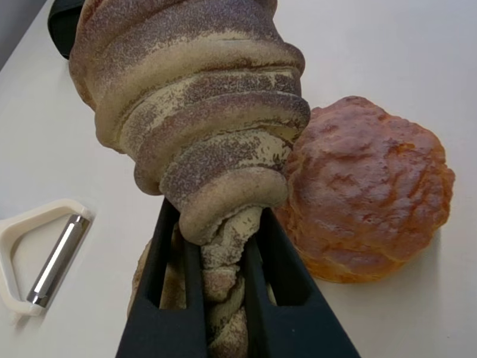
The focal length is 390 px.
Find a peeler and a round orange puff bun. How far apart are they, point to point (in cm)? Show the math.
Peeler: at (25, 254), depth ≈ 22.1 cm
Round orange puff bun: at (365, 187), depth ≈ 12.4 cm
Offset across the image ≈ 15.5 cm
Depth offset = 22.1 − 12.4 = 9.7 cm
Distance = √(offset across the image² + depth offset²) = √(15.5² + 9.7²) = 18.3 cm
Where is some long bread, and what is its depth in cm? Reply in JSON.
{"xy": [192, 105], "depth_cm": 8.2}
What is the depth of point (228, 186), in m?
0.08
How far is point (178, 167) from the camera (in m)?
0.09
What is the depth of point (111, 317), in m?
0.19
